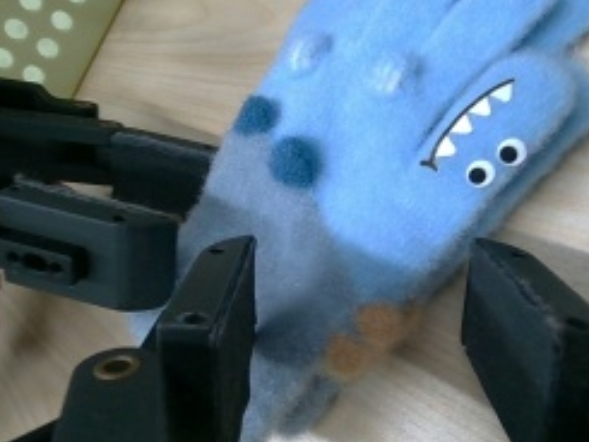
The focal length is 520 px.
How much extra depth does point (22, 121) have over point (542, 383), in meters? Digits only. 0.098
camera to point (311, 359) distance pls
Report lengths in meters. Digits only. 0.116
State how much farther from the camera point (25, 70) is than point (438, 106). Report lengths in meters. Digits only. 0.134
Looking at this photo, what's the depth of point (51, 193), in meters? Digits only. 0.122
